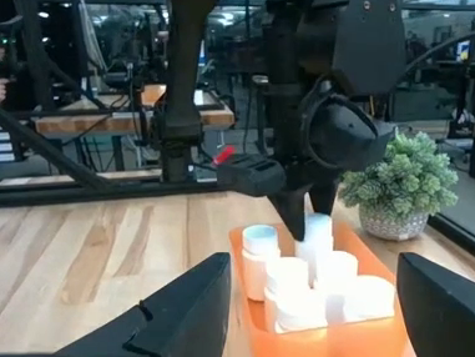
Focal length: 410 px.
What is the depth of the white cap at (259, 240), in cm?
39.8
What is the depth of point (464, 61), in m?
4.266
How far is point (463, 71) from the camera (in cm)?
429.8
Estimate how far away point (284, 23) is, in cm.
32.0
